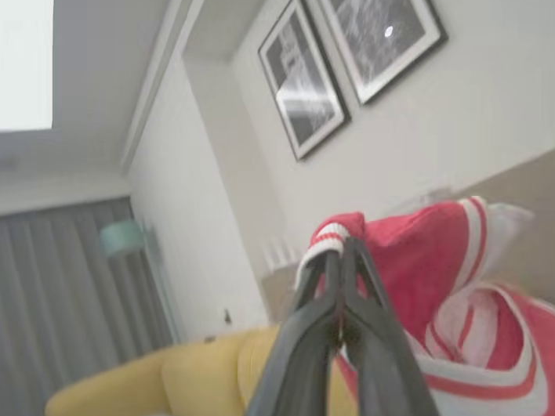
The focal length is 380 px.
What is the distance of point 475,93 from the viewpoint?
3.587 feet

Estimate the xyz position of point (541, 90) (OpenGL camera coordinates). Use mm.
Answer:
(707, 321, -937)

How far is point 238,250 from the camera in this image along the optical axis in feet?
6.461

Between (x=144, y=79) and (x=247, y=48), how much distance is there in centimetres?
85.6

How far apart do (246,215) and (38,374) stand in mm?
2146

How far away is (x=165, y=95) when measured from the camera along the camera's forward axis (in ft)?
7.982

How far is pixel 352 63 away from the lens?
1462mm

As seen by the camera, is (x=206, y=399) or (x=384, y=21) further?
(x=206, y=399)

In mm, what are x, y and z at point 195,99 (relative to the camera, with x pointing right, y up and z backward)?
(-415, 560, -2082)

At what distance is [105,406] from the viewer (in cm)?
230.2

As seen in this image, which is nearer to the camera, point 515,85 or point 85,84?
point 515,85

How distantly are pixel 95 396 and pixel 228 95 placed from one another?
6.171 feet

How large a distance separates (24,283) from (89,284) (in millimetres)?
427

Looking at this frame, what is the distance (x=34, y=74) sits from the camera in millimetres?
2333

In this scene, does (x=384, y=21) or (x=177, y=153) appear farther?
(x=177, y=153)

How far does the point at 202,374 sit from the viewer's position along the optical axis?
5.842ft

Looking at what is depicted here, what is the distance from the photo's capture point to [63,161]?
3280mm

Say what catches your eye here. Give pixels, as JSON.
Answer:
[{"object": "jersey", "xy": [421, 261]}]
